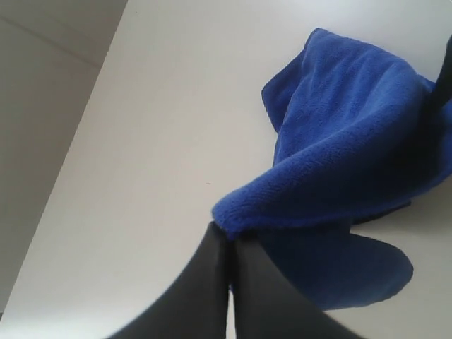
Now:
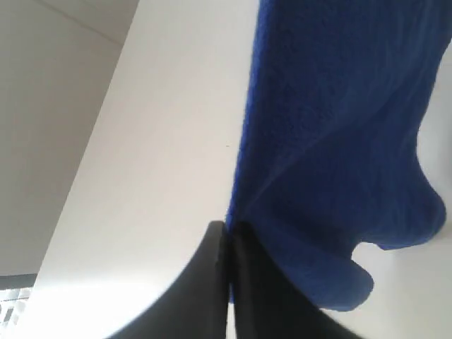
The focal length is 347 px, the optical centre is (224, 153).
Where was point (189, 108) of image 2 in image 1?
[169, 142]
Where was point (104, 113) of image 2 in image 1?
[80, 144]
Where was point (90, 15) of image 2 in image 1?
[69, 41]
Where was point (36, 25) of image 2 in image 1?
[10, 51]
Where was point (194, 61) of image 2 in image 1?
[175, 92]
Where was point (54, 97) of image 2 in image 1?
[29, 125]
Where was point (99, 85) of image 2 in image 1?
[78, 112]
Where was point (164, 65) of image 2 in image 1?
[144, 95]
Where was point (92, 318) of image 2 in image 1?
out of view
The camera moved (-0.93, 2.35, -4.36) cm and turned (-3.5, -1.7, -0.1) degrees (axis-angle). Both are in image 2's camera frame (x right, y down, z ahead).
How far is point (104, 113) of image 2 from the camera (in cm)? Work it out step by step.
Match in image 1: (80, 144)
Lens distortion: small
Without the rotation = (80, 144) rotated by (3.5, 1.7, 0.1) degrees = (91, 123)
Parallax in x = 91 - 104 = -13 px
Pixels from centre = 91 - 224 = -133 px
Depth = (focal length · move right - pixels from centre · move ahead) / parallax = (347 · (-0.93) - (-133) · (-4.36)) / (-13) = (-322.71 - 579.88) / (-13) = -902.59 / (-13) = 69.4 cm
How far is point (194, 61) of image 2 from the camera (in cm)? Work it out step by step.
Match in image 1: (175, 92)
Lens distortion: small
Without the rotation = (175, 92) rotated by (3.5, 1.7, 0.1) degrees = (185, 70)
Parallax in x = 185 - 194 = -9 px, too small to triangulate
Depth by eye ≈ 55.7 cm
